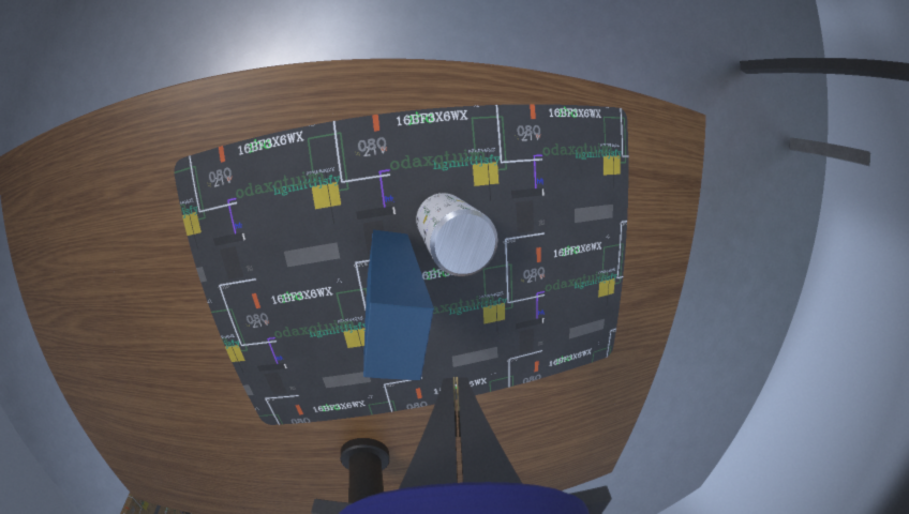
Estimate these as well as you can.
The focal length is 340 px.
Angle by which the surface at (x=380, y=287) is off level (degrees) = 90
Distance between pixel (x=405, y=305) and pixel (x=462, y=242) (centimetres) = 10.7
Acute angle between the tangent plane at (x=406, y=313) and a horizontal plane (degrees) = 1
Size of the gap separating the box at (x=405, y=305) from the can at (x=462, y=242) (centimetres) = 1.5
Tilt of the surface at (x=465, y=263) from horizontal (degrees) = 0
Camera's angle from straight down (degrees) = 22
